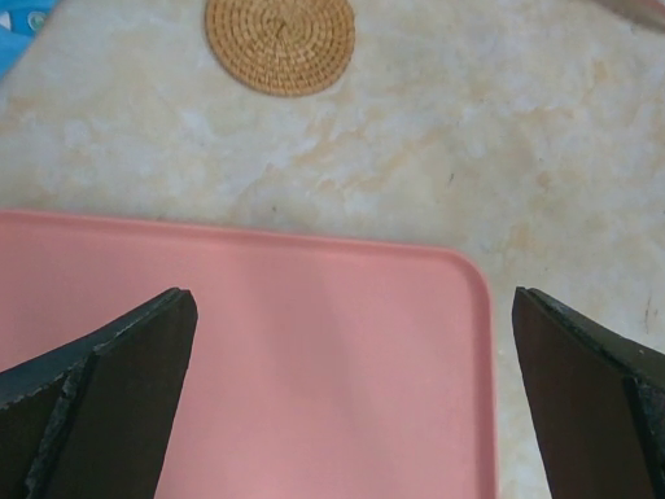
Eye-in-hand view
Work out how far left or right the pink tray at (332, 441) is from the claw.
1.1 cm left
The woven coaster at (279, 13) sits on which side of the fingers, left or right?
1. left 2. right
1
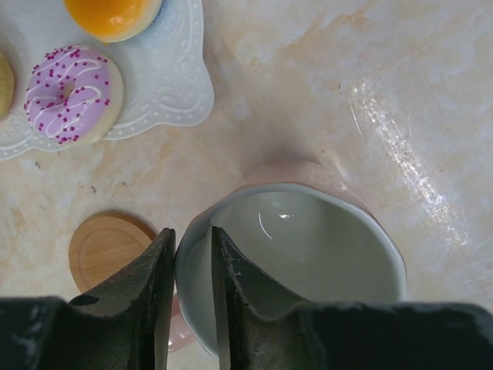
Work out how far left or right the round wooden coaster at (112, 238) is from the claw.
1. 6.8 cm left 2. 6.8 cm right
1
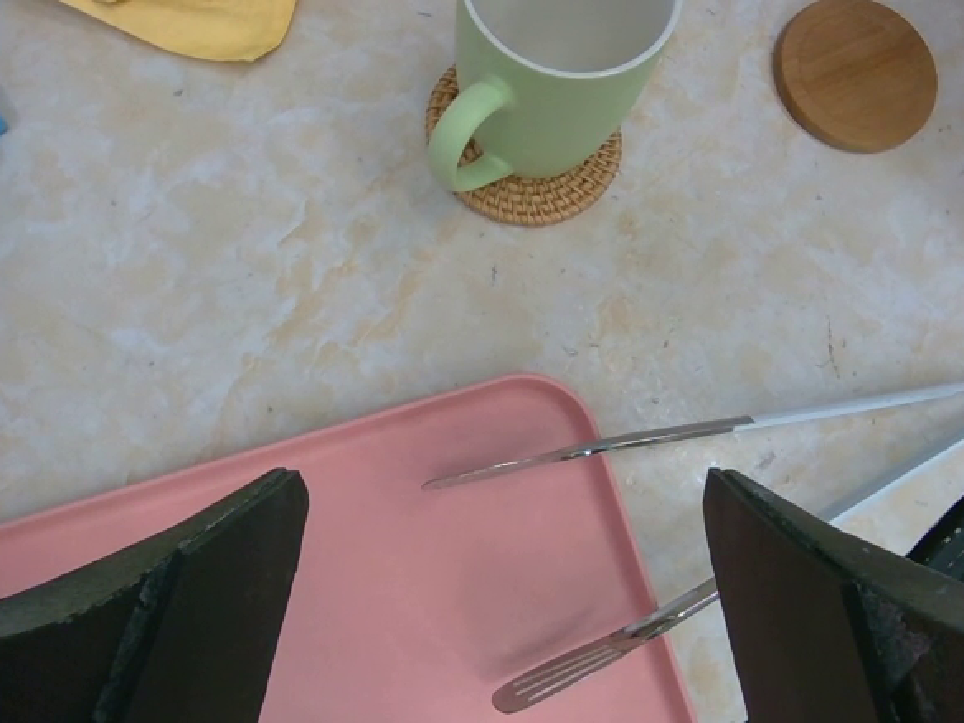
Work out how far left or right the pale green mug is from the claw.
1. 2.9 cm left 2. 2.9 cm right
2
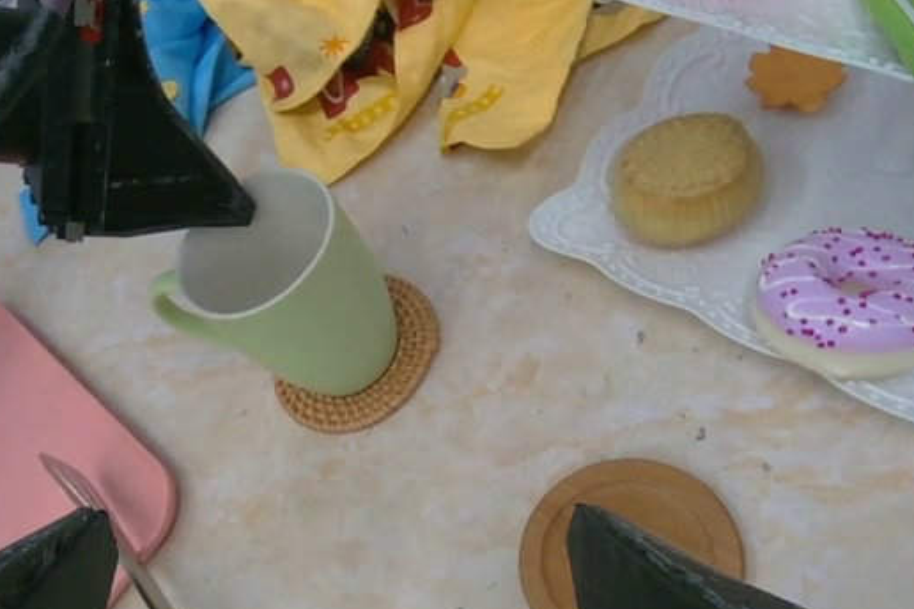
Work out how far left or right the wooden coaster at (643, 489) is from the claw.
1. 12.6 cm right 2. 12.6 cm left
1
